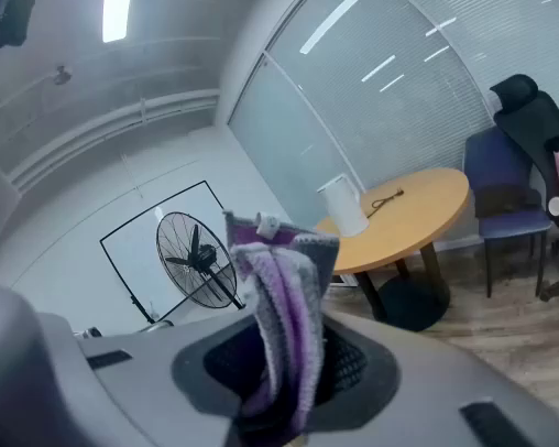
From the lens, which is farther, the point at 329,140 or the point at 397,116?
the point at 329,140

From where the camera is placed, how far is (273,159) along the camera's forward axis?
6.050 ft

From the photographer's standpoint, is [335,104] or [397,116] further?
[335,104]

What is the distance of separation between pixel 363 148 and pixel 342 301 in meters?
1.35

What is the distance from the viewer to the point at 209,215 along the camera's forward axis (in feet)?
5.44

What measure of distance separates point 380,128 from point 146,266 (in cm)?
221.4

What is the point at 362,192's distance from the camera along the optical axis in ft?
4.36

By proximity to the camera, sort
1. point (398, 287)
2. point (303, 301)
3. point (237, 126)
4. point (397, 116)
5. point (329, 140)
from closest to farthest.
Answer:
1. point (303, 301)
2. point (397, 116)
3. point (398, 287)
4. point (329, 140)
5. point (237, 126)

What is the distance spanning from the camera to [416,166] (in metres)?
0.92

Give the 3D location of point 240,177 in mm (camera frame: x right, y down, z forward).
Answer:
(-515, -597, 2116)

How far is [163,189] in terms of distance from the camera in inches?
66.87

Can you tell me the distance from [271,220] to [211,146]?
2.42 m

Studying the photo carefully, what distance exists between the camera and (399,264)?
110.3cm

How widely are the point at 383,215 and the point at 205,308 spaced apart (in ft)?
5.43

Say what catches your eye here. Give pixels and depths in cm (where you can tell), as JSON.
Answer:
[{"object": "kettle", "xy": [341, 205], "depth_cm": 66.1}, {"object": "cloth", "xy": [280, 273]}]

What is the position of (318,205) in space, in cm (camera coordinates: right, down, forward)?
(42.3, -19.8, 176.1)

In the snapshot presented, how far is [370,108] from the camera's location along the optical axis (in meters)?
0.94

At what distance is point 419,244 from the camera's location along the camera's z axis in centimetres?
38.5
